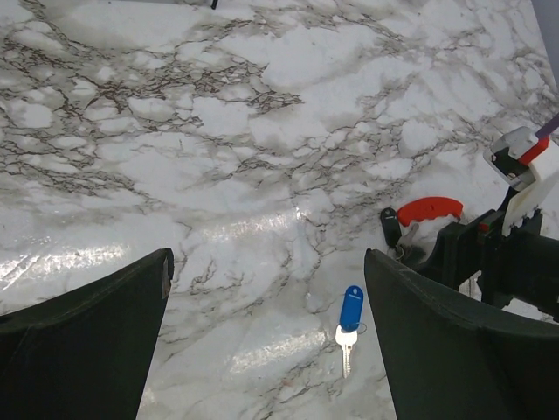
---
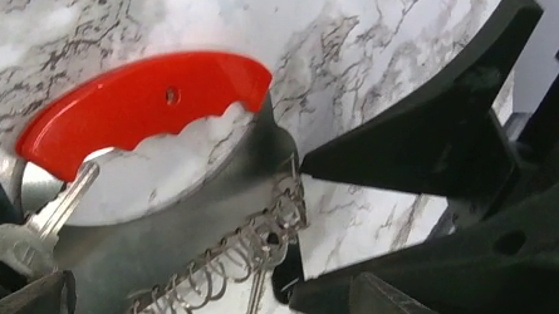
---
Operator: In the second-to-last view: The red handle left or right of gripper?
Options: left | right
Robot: right
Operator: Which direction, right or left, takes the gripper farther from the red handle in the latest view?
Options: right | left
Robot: right
